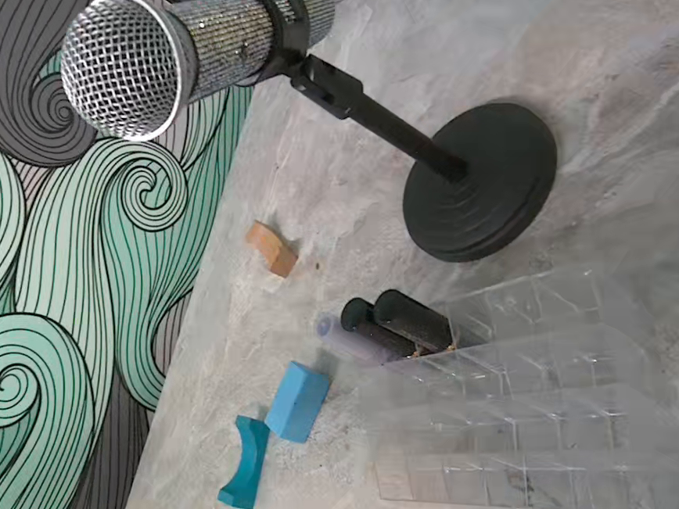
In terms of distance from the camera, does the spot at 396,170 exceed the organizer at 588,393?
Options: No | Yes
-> Yes
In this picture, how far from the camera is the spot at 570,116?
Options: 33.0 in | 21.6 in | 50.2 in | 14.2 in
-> 14.2 in
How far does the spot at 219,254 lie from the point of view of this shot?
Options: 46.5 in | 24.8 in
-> 24.8 in
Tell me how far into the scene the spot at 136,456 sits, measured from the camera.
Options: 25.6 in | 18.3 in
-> 25.6 in
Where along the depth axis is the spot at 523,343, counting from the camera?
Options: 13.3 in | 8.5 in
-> 13.3 in
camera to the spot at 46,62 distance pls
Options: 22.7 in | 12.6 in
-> 22.7 in
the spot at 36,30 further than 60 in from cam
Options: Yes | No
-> No
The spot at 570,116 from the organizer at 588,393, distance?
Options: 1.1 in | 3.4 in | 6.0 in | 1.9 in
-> 6.0 in
